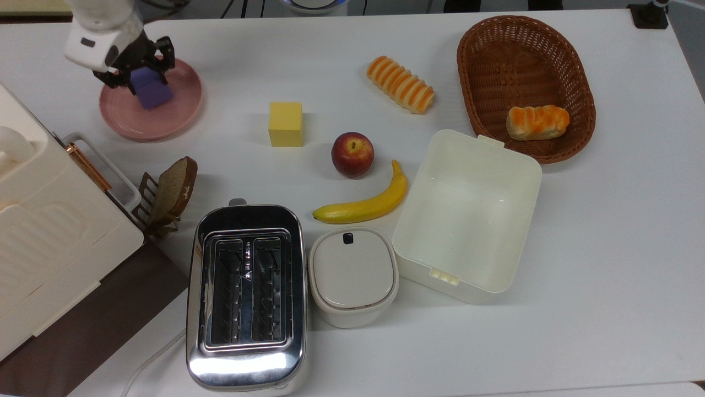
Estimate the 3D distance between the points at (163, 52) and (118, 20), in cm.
15.2
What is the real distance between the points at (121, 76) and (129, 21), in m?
0.184
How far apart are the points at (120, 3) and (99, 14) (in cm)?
3.4
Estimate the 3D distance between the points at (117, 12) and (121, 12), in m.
0.007
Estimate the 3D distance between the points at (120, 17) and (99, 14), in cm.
3.1
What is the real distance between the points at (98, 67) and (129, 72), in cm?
13.7
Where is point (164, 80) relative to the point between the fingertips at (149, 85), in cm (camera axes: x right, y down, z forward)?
3.3, -0.7, -0.9
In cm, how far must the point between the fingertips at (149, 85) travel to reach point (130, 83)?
4.2
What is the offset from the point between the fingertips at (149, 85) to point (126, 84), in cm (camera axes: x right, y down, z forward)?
-1.9, 1.1, -5.2
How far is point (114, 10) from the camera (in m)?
0.693
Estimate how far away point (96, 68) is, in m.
0.723
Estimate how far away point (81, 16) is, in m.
0.691
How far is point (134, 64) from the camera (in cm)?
85.0
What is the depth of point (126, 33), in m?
0.737
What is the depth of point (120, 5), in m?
0.697
